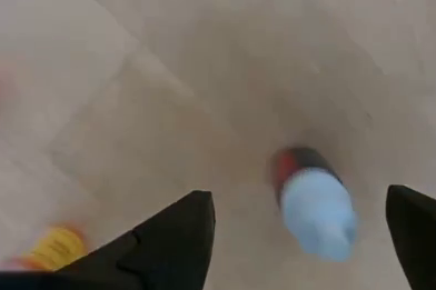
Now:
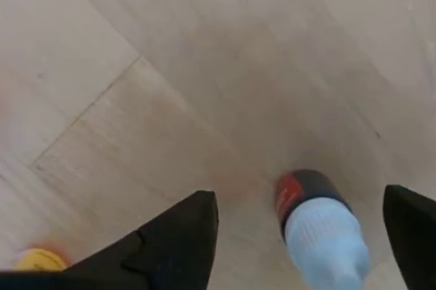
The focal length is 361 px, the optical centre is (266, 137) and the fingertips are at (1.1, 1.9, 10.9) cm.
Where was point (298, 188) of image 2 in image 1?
[294, 165]
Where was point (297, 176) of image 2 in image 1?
[292, 153]
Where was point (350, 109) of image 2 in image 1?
[341, 90]
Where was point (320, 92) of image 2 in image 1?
[313, 77]
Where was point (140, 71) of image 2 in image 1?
[141, 60]
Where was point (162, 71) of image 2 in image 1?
[162, 59]
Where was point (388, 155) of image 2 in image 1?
[378, 133]
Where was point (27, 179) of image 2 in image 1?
[41, 164]
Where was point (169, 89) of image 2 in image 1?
[169, 75]
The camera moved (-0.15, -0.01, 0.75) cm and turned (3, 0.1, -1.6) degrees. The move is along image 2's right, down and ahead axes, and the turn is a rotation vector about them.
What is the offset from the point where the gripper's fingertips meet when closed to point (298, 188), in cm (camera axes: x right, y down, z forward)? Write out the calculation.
Match in image 1: (294, 165)
Lens distortion: small
With the camera's turn undone = (294, 165) rotated by (-3, -0.1, 1.6) degrees = (292, 185)
Shift in x = 292 - 298 = -6 px, too small to triangulate
Depth by eye ≈ 9.5 cm
Right of the camera = (x - centre x) × depth / focal length = (298 - 266) × 9.5 / 361 = 0.8 cm
Down from the camera = (y - centre y) × depth / focal length = (188 - 137) × 9.5 / 361 = 1.3 cm
From the fingertips = (right, down, depth) - fingertips = (0.8, 1.3, 9.5) - (1.1, 1.9, 10.9) = (-0.3, -0.6, -1.4) cm
Between the fingers? yes
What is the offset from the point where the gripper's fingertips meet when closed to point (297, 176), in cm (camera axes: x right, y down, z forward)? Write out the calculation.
Match in image 1: (292, 153)
Lens distortion: small
With the camera's turn undone = (292, 153) rotated by (-3, -0.1, 1.6) degrees = (291, 173)
Shift in x = 291 - 297 = -6 px, too small to triangulate
Depth by eye ≈ 10.6 cm
Right of the camera = (x - centre x) × depth / focal length = (297 - 266) × 10.6 / 361 = 0.9 cm
Down from the camera = (y - centre y) × depth / focal length = (176 - 137) × 10.6 / 361 = 1.1 cm
From the fingertips = (right, down, depth) - fingertips = (0.9, 1.1, 10.6) - (1.1, 1.9, 10.9) = (-0.2, -0.8, -0.3) cm
Between the fingers? yes
